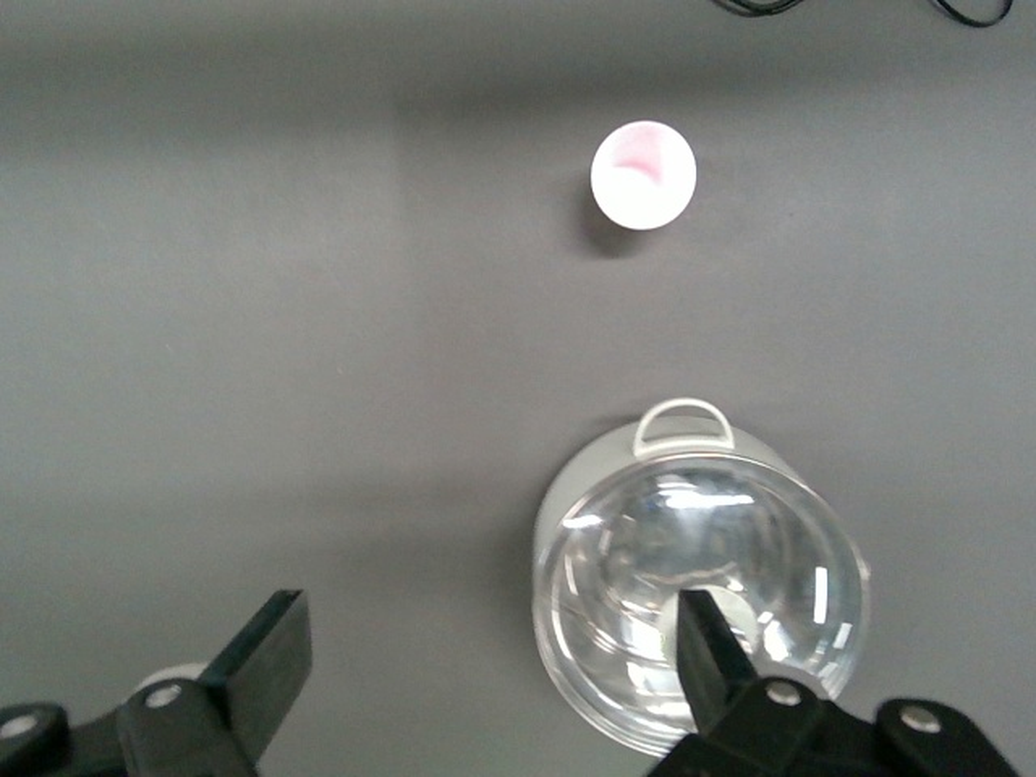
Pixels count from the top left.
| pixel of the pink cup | x=643, y=175 |
